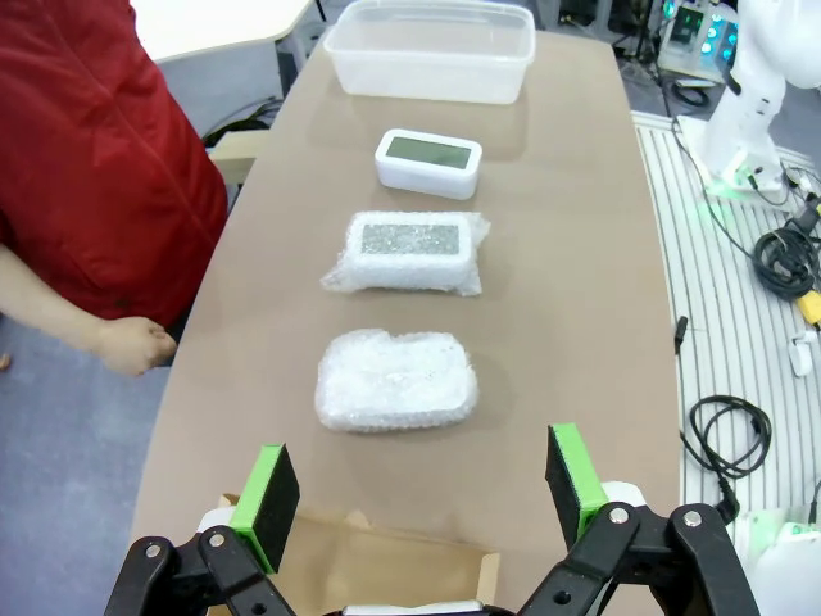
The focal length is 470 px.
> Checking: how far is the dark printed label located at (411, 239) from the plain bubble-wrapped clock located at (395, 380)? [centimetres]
Approximately 16.8 cm.
